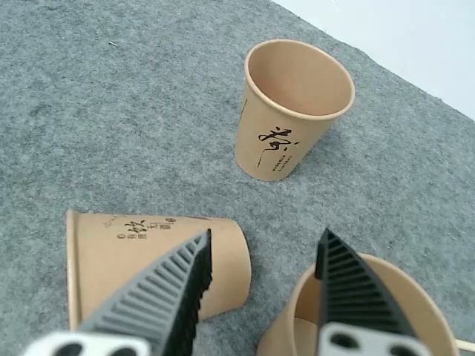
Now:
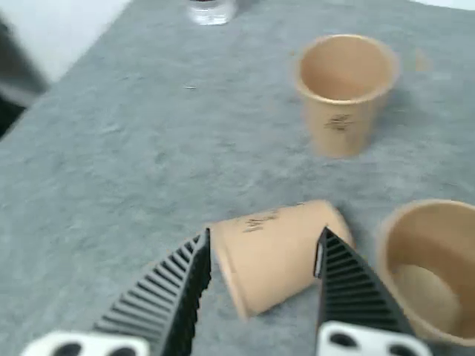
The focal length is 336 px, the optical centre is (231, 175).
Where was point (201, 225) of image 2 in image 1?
[62, 212]
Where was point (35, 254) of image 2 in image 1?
out of view
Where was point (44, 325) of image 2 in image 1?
out of view
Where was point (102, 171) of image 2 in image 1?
out of view
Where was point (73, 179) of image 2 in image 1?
out of view
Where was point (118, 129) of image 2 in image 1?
out of view
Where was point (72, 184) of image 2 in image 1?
out of view
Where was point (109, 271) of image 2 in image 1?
out of view
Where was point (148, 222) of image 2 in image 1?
out of view
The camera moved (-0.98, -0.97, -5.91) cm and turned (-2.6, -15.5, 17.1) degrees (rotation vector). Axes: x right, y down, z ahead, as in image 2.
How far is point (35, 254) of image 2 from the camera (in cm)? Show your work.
In image 1: out of view, so can't triangulate
Estimated depth ~ 31.8 cm
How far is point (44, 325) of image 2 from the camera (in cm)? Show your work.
In image 1: out of view, so can't triangulate
Estimated depth ~ 28.5 cm
